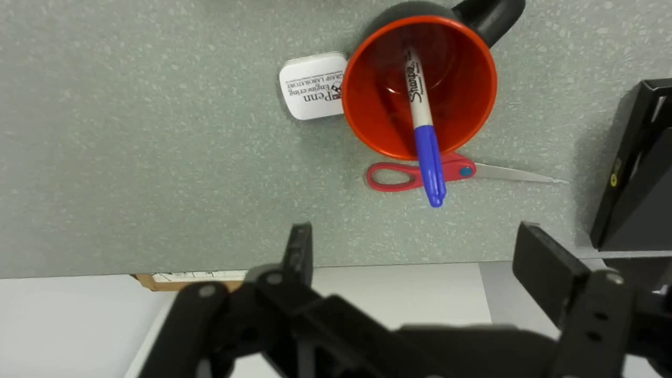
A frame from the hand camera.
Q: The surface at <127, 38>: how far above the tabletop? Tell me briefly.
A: Its height is 0 mm.
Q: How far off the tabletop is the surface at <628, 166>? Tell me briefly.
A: It's 20 mm up.
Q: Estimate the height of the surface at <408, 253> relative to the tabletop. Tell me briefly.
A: Its height is 0 mm.
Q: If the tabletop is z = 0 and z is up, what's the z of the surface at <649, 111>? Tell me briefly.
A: Its height is 20 mm.
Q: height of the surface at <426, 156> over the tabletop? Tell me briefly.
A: It's 99 mm up.
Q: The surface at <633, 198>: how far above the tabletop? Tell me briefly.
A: It's 41 mm up.
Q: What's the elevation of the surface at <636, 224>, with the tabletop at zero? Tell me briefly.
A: Its height is 40 mm.
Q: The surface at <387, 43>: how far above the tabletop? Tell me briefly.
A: It's 19 mm up.
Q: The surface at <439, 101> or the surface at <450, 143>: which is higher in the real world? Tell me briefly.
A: The surface at <450, 143> is higher.
